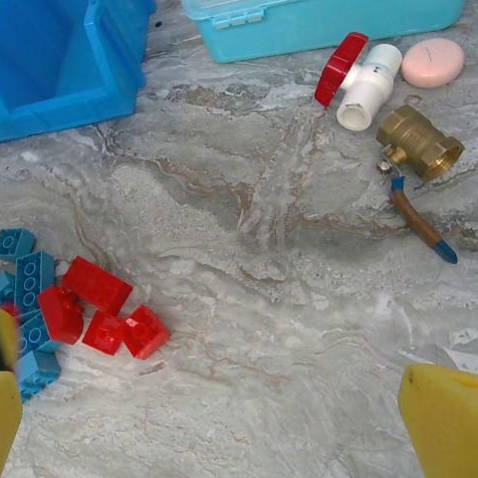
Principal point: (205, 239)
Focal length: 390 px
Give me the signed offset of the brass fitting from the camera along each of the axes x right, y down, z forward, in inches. (6.3, -3.2, 11.9)
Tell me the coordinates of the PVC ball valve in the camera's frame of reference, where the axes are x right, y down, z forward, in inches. (5.4, -5.3, 13.0)
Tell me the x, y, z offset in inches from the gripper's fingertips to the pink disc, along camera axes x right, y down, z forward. (7.9, -7.5, 9.7)
